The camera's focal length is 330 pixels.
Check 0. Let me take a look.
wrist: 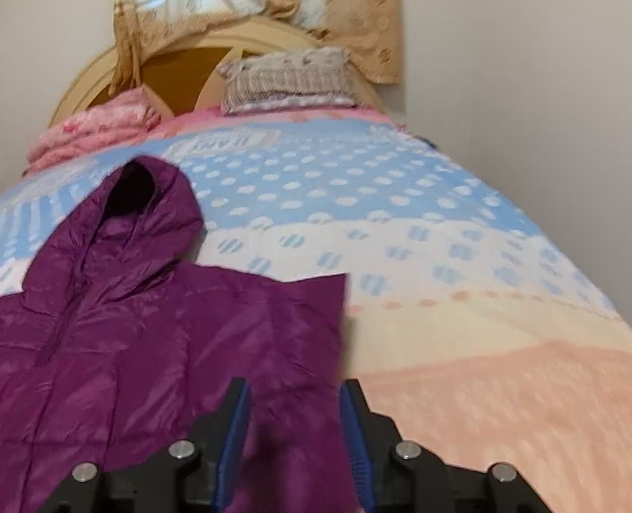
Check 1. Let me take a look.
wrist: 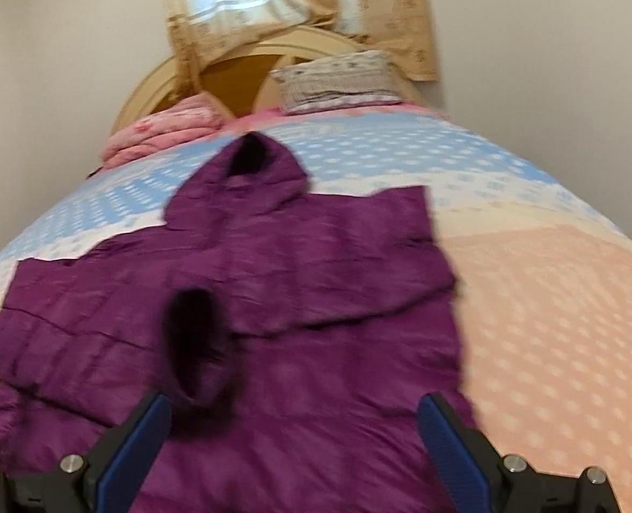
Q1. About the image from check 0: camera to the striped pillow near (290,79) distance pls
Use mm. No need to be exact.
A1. around 1242mm

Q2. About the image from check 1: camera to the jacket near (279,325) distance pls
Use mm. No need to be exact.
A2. around 217mm

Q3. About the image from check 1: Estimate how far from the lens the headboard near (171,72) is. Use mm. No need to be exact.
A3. around 1513mm

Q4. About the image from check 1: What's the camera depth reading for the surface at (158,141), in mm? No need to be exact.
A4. around 1272mm

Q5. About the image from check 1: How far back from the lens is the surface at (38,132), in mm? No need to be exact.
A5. around 1549mm

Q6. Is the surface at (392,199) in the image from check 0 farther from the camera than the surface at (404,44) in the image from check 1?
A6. no

